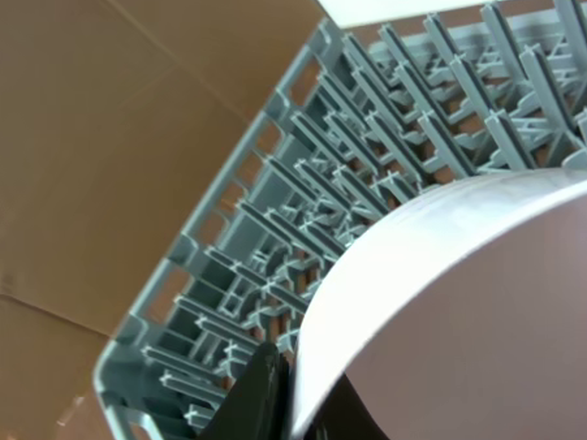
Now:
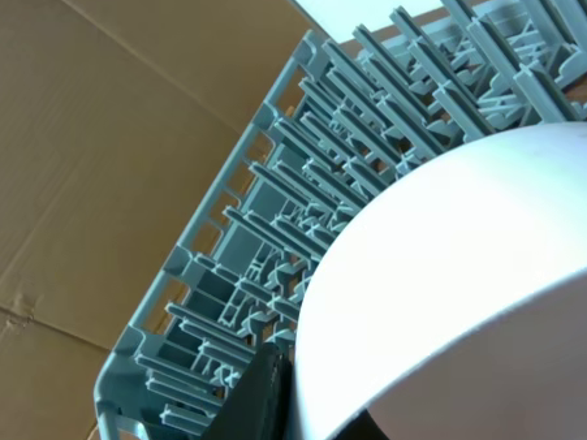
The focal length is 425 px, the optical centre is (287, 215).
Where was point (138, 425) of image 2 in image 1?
[145, 416]
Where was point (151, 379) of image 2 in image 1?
[162, 373]
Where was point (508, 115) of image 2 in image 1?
[536, 138]
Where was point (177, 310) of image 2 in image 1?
[187, 303]
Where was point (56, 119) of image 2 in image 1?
[46, 87]
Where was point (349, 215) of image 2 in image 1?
[365, 218]
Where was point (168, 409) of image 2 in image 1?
[194, 409]
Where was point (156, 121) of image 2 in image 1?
[153, 96]
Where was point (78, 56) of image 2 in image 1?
[73, 20]
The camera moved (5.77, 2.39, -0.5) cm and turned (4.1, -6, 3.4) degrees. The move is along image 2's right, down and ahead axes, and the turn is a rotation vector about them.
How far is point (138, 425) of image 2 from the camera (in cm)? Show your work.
Match in image 1: (145, 416)
Lens distortion: small
Corrected for the turn = (145, 416) rotated by (-4.1, 6, -3.4) degrees = (202, 455)
Shift in x = 202 − 138 = 64 px
Pixels from centre = 202 − 287 = -85 px
Depth = (focal length × move right − pixels from centre × move ahead) ÷ shift = (425 × 5.77 − (-85) × (-0.5)) ÷ 64 = (2452.25 − 42.5) ÷ 64 = 2409.75 ÷ 64 = 37.7 cm
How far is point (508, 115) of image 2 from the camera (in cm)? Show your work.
Match in image 1: (536, 138)
Lens distortion: small
Corrected for the turn = (536, 138) rotated by (-4.1, 6, -3.4) degrees = (592, 148)
Shift in x = 592 − 508 = 84 px
Pixels from centre = 592 − 287 = 305 px
Depth = (focal length × move right − pixels from centre × move ahead) ÷ shift = (425 × 5.77 − 305 × (-0.5)) ÷ 84 = (2452.25 − (-152.5)) ÷ 84 = 2604.75 ÷ 84 = 31.0 cm
